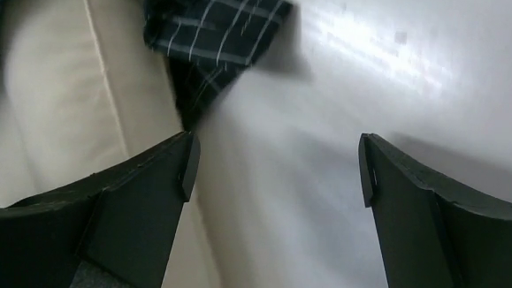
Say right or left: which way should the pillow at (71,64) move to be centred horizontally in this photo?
Right.
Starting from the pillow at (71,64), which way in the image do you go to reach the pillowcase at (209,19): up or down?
Up.
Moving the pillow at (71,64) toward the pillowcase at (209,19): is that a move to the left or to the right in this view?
Right.
